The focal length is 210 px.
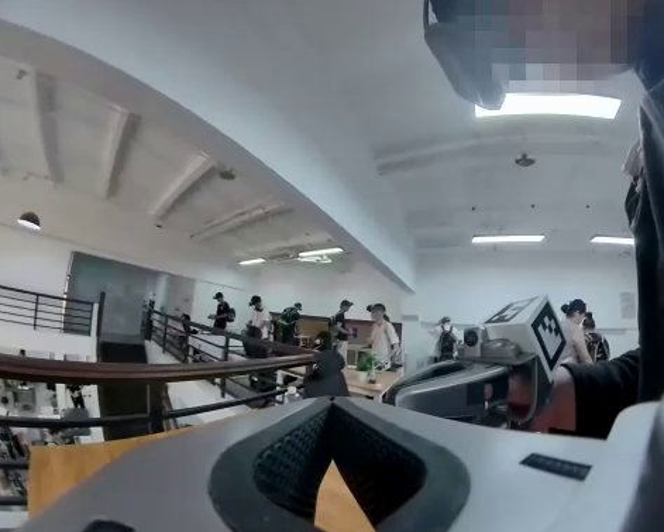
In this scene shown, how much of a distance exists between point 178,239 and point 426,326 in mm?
6412

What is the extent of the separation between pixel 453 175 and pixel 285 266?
4.754m

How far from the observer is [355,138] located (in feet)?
7.179

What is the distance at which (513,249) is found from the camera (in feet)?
11.555

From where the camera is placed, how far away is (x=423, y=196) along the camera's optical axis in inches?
121.64

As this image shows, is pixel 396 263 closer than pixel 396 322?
Yes

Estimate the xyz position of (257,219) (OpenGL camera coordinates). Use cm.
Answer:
(-158.0, 101.1, -441.7)

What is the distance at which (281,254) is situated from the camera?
5.308m

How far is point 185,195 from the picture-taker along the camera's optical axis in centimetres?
375.4

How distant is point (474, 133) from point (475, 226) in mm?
1971

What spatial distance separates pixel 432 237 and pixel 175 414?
4.483m

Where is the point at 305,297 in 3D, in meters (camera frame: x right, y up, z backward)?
(-0.719, -0.823, -5.613)

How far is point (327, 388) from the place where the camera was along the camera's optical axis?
122.7cm

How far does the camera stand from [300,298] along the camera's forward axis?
5.632 metres

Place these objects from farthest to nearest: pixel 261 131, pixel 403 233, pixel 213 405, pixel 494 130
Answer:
1. pixel 403 233
2. pixel 494 130
3. pixel 261 131
4. pixel 213 405

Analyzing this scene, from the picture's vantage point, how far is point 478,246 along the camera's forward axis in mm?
3864

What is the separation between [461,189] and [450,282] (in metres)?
1.966

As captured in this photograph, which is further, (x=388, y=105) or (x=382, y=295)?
(x=382, y=295)

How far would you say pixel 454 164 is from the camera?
2340 millimetres

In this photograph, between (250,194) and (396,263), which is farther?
(250,194)

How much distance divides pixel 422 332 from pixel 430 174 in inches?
116.85

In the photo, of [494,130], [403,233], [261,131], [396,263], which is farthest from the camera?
[403,233]

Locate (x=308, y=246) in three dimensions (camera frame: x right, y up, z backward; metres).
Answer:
(-0.573, 0.479, -5.109)
